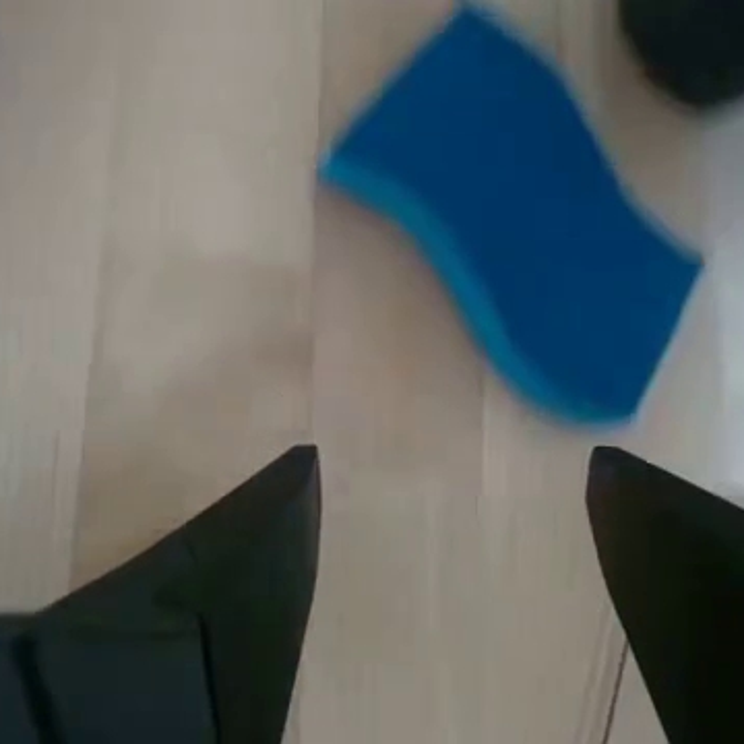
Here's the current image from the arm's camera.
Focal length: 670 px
Input: How far ahead, along the approach direction, is the blue wavy-edged sponge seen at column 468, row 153 from the gripper fingers, in centimetres?
Output: 9.5
Input: To point the jaws dead-on at the blue wavy-edged sponge, how much should they move horizontally and vertically in the gripper frame, in centimetres?
Output: right: 1.3 / up: 4.7
